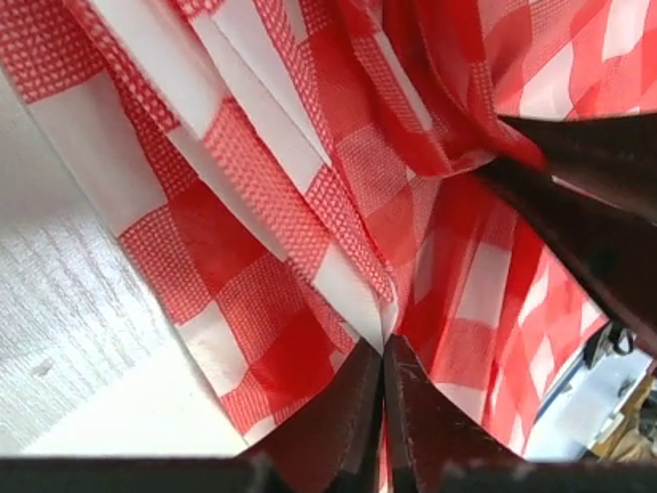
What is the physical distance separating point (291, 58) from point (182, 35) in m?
0.026

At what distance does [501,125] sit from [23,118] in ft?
0.423

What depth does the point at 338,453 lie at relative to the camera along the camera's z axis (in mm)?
77

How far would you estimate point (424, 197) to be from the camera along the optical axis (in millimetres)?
204

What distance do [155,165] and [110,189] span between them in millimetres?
10

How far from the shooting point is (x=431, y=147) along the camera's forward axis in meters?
0.183

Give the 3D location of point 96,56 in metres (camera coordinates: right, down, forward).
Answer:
(-0.041, -0.033, 0.113)

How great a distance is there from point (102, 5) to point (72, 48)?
0.038 feet

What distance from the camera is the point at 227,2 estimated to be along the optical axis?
0.114 meters

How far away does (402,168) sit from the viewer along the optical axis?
0.190 meters

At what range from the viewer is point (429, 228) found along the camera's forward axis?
216 millimetres

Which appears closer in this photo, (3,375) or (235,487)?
(235,487)

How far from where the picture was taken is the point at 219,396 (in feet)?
0.591

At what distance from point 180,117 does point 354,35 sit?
5.7 cm

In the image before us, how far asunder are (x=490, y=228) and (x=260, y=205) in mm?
119

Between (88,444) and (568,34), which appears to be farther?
(568,34)

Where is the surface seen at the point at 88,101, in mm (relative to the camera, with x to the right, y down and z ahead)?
(-43, -25, 115)

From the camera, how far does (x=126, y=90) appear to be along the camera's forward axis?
11.9 centimetres

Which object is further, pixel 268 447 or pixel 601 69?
pixel 601 69

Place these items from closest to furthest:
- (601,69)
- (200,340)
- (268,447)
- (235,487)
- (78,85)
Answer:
(235,487) < (268,447) < (78,85) < (200,340) < (601,69)

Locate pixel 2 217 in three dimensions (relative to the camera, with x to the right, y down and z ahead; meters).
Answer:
(-0.056, -0.005, 0.110)

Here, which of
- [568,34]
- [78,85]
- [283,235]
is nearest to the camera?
[78,85]

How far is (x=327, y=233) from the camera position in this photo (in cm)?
14.3
